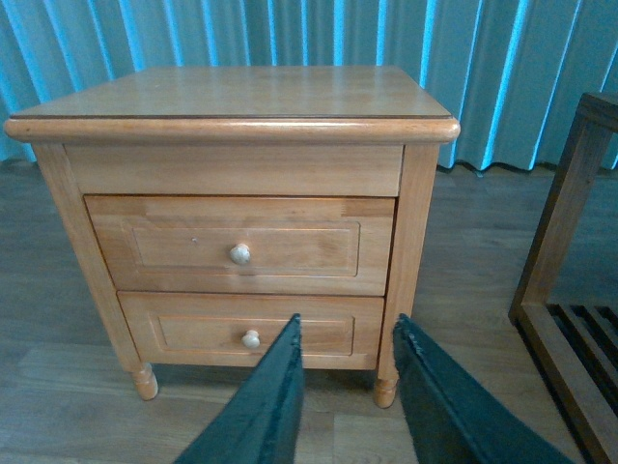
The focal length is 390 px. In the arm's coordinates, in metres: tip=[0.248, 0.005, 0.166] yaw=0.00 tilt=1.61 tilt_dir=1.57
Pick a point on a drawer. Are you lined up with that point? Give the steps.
Drawer: at (164, 244)
Where the gripper would land, going straight down: below the image
Gap right in the image ≈ -0.198 m
Gap up in the image ≈ 0.349 m
Image right, in the arm's axes = (cos(yaw), sin(yaw)) = (cos(0.00), sin(0.00)) = (1.000, 0.000)
Image up, in the arm's axes = (-sin(yaw), cos(yaw)) = (0.000, 1.000)
Move = gap right × image right + gap up × image up = -0.198 × (1.000, 0.000) + 0.349 × (0.000, 1.000) = (-0.198, 0.349) m
Target = tip + move = (0.248, 0.005) + (-0.198, 0.349) = (0.050, 0.354) m
Length of the move = √((-0.198)² + 0.349²) = 0.401 m
Lined up (within 0.02 m)? 0.401 ≥ 0.02, so no
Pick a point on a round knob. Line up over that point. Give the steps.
Round knob: at (238, 253)
Where the gripper would land, going straight down: below the image
Gap right in the image ≈ -0.099 m
Gap up in the image ≈ 0.326 m
Image right, in the arm's axes = (cos(yaw), sin(yaw)) = (cos(0.00), sin(0.00)) = (1.000, 0.000)
Image up, in the arm's axes = (-sin(yaw), cos(yaw)) = (0.000, 1.000)
Move = gap right × image right + gap up × image up = -0.099 × (1.000, 0.000) + 0.326 × (0.000, 1.000) = (-0.099, 0.326) m
Target = tip + move = (0.248, 0.005) + (-0.099, 0.326) = (0.149, 0.331) m
Length of the move = √((-0.099)² + 0.326²) = 0.341 m
Lined up already (within 0.02 m)? 0.341 ≥ 0.02, so no
